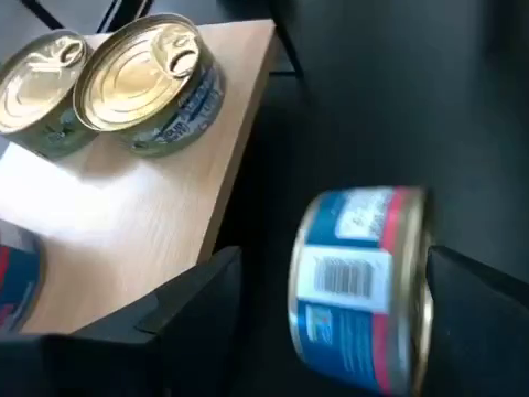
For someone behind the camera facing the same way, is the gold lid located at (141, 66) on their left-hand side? yes
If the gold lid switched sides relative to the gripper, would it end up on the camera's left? no
